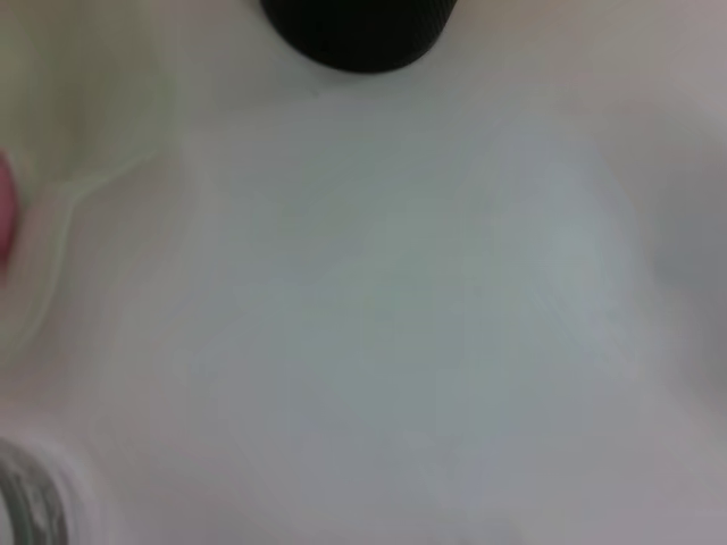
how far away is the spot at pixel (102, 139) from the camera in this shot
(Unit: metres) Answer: Around 0.244 metres
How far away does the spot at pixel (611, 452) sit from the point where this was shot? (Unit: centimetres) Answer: Around 24.9 centimetres
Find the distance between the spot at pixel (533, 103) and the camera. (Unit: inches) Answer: Around 11.2 inches
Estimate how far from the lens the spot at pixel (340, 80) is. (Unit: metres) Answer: Around 0.270 metres
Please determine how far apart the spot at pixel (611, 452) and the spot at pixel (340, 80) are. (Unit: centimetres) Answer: Around 17.2 centimetres
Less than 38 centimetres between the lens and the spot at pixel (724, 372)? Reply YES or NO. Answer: YES
